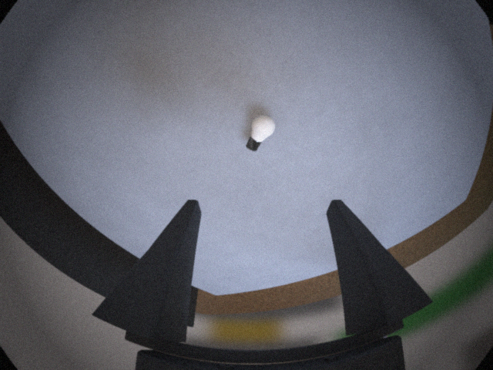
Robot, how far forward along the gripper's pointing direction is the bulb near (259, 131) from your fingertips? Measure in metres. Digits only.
0.067
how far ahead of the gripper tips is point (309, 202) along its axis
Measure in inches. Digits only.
3.4
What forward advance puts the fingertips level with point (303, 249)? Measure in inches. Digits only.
3.3
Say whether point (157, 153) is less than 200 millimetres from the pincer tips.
yep
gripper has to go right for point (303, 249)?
yep
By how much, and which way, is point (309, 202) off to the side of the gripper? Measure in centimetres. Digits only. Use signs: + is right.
+7.0
